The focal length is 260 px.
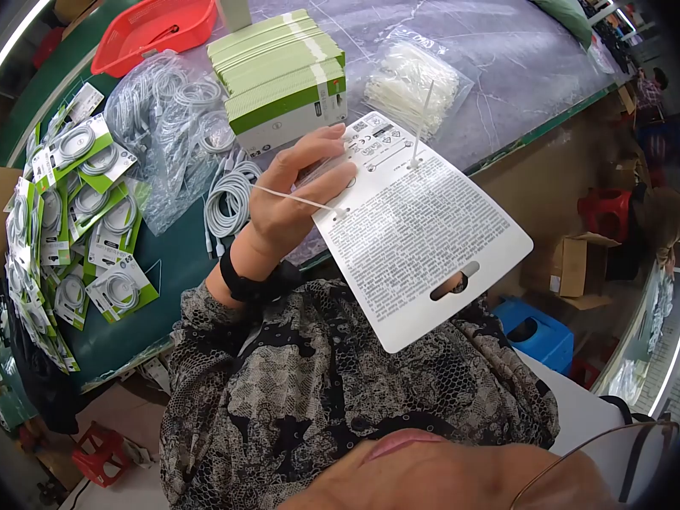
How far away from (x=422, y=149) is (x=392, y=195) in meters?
0.05

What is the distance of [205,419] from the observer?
185 millimetres

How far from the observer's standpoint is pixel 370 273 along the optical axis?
15.0 cm

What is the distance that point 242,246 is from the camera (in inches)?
10.53

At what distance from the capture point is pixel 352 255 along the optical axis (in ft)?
0.53

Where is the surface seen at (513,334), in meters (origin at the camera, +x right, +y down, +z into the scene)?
(0.807, 0.368, 0.971)

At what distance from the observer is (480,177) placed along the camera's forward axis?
4.885 feet

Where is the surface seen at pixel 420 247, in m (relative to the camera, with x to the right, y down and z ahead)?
(0.046, -0.004, 0.143)

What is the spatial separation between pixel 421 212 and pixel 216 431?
239mm

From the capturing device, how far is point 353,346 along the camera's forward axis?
26.0 centimetres

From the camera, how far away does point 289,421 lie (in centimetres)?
17.9

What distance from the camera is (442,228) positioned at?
0.14 meters

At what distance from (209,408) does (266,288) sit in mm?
211

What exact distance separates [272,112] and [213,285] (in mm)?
253

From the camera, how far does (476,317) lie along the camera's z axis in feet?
1.11

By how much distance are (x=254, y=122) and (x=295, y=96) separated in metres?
0.07

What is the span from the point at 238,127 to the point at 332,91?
0.15 metres

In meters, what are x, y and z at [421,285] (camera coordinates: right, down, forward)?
(0.044, 0.016, 0.134)
